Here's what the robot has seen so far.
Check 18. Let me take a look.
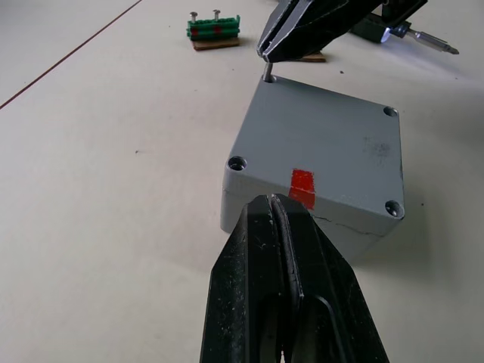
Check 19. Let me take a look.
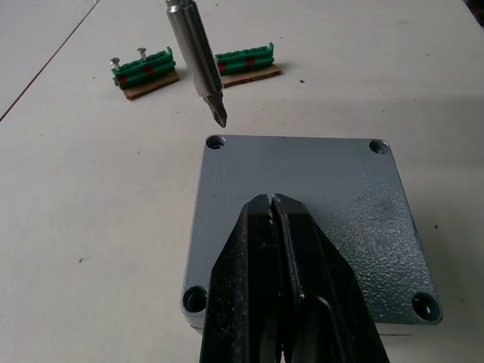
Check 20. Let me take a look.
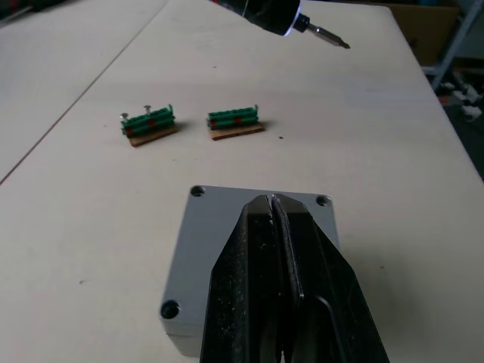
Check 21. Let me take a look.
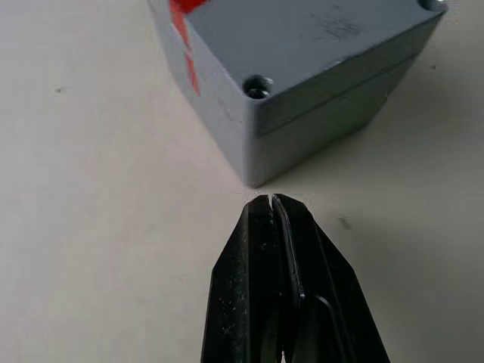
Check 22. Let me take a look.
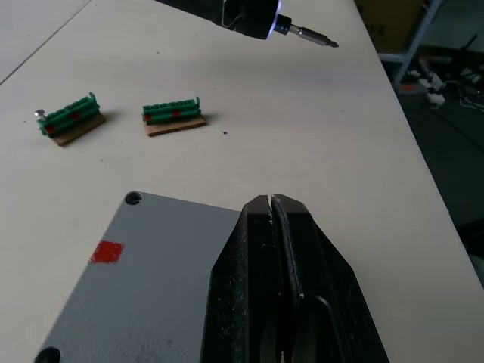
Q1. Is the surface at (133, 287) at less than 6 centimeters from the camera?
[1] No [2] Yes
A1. [1] No

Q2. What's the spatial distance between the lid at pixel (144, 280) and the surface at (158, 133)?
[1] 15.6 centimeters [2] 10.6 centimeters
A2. [1] 15.6 centimeters

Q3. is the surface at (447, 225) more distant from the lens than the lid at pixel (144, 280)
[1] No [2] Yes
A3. [2] Yes

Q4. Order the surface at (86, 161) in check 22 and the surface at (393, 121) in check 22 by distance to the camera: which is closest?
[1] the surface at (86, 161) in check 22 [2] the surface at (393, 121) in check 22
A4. [1] the surface at (86, 161) in check 22

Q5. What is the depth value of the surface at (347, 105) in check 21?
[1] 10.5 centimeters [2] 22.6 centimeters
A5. [1] 10.5 centimeters

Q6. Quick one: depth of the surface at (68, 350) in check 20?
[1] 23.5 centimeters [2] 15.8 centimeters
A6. [2] 15.8 centimeters

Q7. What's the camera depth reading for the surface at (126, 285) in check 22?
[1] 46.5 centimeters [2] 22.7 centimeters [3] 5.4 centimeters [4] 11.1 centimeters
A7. [4] 11.1 centimeters

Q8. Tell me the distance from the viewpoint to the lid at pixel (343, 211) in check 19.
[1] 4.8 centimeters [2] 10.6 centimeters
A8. [2] 10.6 centimeters

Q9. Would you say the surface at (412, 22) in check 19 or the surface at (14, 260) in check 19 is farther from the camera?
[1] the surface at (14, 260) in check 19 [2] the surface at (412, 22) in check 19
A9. [2] the surface at (412, 22) in check 19

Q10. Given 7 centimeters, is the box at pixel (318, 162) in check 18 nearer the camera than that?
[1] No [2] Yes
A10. [1] No

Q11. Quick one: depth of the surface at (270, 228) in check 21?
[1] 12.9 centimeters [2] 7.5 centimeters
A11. [2] 7.5 centimeters

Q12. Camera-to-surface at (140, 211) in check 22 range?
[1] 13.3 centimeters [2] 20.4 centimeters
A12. [1] 13.3 centimeters

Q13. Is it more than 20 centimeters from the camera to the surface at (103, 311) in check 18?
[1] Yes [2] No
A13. [2] No

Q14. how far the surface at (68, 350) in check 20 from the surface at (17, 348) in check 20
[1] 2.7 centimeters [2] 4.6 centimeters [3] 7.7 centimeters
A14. [1] 2.7 centimeters

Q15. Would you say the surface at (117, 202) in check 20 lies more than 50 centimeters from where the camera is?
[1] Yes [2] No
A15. [2] No

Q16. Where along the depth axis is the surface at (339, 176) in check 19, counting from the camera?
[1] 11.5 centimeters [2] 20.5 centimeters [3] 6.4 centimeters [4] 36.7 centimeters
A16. [1] 11.5 centimeters

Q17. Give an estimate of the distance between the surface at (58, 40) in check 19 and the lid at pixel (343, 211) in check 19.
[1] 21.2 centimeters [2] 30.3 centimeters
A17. [2] 30.3 centimeters

